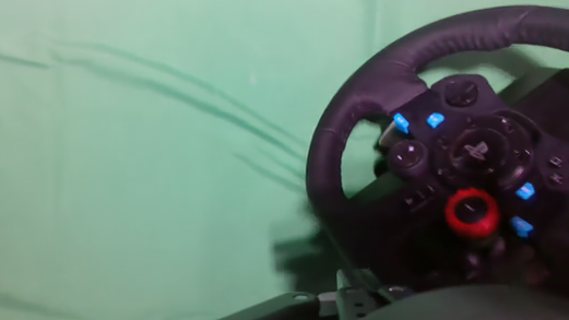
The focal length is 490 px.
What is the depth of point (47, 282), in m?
0.555
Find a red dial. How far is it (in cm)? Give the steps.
Pixel: (471, 204)
Opposite edges: (472, 188), (472, 238)
Span in the image = 238 − 188 = 50 px
Physical span ≈ 3.7 cm
Distance = focal length × physical span ÷ span in the image = 490 × 3.7 ÷ 50 = 36.3 cm
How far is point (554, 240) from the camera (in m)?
0.312
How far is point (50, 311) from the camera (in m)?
0.558
